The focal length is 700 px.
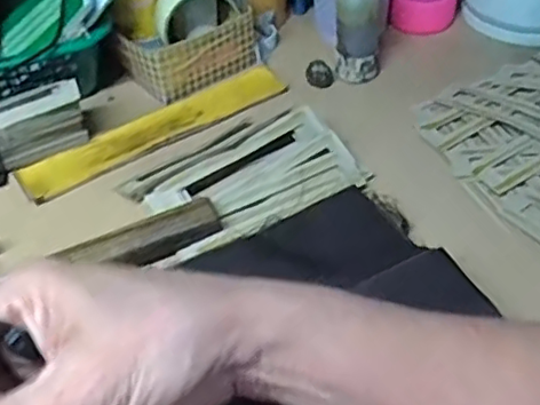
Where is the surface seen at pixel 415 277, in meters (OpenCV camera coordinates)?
(0.106, 0.055, 0.503)

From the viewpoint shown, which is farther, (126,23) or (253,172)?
(126,23)

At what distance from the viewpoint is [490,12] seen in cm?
78.0

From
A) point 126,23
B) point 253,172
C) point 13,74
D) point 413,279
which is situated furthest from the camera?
point 126,23

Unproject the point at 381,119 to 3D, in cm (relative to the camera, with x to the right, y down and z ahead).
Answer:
(10.9, -8.1, 67.9)

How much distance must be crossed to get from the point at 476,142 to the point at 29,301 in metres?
0.490

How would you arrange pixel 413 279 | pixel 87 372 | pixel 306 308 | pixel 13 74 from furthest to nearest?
1. pixel 13 74
2. pixel 413 279
3. pixel 306 308
4. pixel 87 372

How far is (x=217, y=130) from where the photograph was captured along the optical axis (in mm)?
684

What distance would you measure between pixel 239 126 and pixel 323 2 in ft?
0.642

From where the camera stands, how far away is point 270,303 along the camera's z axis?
0.838ft

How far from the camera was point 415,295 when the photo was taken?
0.496m

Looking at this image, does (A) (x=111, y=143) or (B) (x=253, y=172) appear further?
(A) (x=111, y=143)

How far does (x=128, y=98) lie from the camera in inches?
28.35

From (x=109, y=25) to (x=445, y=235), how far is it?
37.1 centimetres

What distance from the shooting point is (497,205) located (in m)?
0.586

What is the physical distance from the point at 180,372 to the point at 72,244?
0.362 meters

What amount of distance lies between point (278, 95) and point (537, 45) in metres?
0.293

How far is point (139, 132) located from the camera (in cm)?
66.2

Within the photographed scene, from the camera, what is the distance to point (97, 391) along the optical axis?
0.735 ft

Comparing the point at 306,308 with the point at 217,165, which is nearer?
the point at 306,308

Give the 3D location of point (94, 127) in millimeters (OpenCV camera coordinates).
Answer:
(-173, -74, 692)

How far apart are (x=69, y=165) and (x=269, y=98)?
0.686ft

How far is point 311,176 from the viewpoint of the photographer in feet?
1.968
